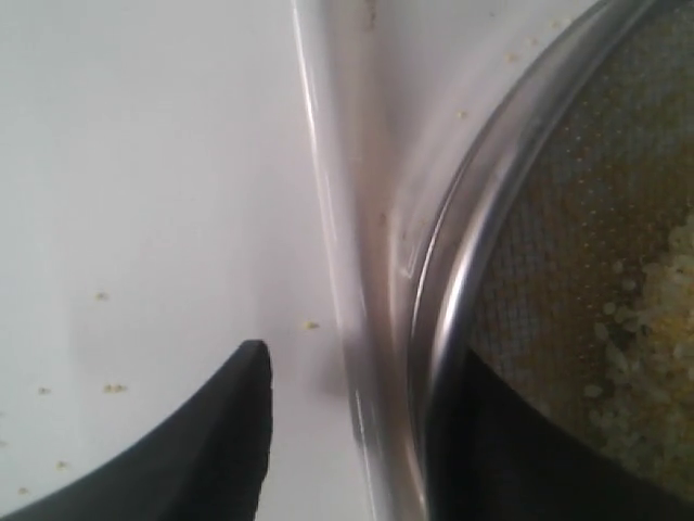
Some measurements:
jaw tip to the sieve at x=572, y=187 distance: 6.8 centimetres.
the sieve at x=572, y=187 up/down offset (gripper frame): Up 3.8 centimetres.
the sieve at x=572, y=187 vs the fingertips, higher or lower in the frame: Higher.
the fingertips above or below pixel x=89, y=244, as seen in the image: Below.
